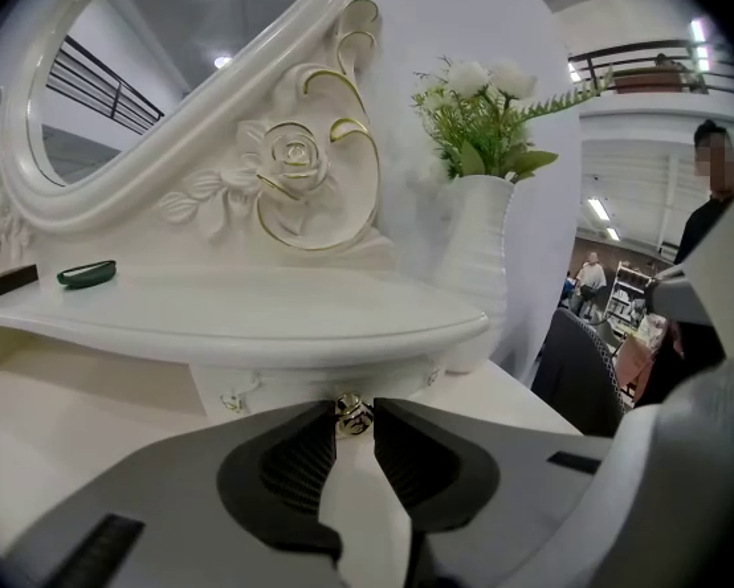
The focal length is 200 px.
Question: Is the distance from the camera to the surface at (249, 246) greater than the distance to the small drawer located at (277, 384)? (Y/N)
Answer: Y

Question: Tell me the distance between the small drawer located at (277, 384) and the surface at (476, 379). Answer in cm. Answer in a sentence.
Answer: The straight-line distance between the small drawer located at (277, 384) and the surface at (476, 379) is 20 centimeters.

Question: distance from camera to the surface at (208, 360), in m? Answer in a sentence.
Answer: The distance from the camera to the surface at (208, 360) is 0.06 meters.

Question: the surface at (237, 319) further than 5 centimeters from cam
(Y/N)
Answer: Y

